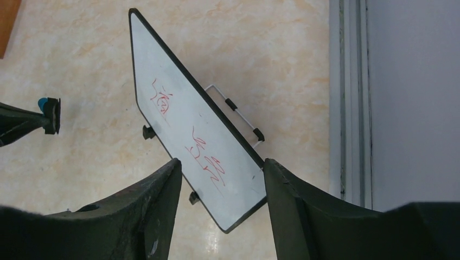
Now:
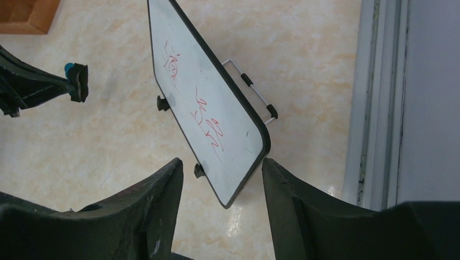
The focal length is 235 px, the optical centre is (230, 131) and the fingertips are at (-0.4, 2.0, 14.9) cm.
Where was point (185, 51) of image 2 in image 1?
[177, 91]
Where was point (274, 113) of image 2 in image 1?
[261, 136]
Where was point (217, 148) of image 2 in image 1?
[218, 182]
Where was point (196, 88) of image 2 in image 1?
[193, 127]
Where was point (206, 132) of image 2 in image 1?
[204, 167]
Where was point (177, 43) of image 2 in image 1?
[168, 82]
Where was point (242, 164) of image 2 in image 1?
[246, 200]
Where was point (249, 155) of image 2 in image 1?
[253, 194]
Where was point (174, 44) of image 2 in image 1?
[165, 83]
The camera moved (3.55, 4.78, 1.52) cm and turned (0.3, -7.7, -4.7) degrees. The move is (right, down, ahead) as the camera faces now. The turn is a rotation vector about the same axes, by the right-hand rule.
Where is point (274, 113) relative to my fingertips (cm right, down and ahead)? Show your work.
Match in image 1: (261, 136)
Lens distortion: small
Corrected for the turn = (261, 136) rotated by (-0.3, 7.7, 4.7) degrees = (293, 141)
Shift in y = 141 - 113 = 28 px
Pixels from centre = 141 - 131 = 10 px
Depth = (focal length * move down - pixels from centre * move ahead) / shift = (235 * 4.78 - 10 * 1.52) / 28 = (1123.3 - 15.2) / 28 = 1108.1 / 28 = 39.6 cm
Right of the camera = (x - centre x) * depth / focal length = (274 - 230) * 39.6 / 235 = 7.4 cm
Down from the camera = (y - centre y) * depth / focal length = (113 - 131) * 39.6 / 235 = -3.0 cm
From the fingertips = (right, down, depth) - fingertips = (7.4, -3.0, 39.6) - (-0.4, 2.0, 14.9) = (7.8, -5.0, 24.7) cm
Would closing now pinch that exact spot? no
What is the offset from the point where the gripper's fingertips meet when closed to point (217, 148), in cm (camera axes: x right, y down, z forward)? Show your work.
Match in image 1: (218, 182)
Lens distortion: small
Corrected for the turn = (218, 182) rotated by (-0.3, 7.7, 4.7) degrees = (245, 183)
Shift in y = 183 - 148 = 35 px
Pixels from centre = 183 - 131 = 52 px
Depth = (focal length * move down - pixels from centre * move ahead) / shift = (235 * 4.78 - 52 * 1.52) / 35 = (1123.3 - 79.04) / 35 = 1044.26 / 35 = 29.8 cm
Right of the camera = (x - centre x) * depth / focal length = (217 - 230) * 29.8 / 235 = -1.6 cm
Down from the camera = (y - centre y) * depth / focal length = (148 - 131) * 29.8 / 235 = 2.2 cm
From the fingertips = (right, down, depth) - fingertips = (-1.6, 2.2, 29.8) - (-0.4, 2.0, 14.9) = (-1.2, 0.2, 14.9) cm
Would closing now pinch that exact spot? no
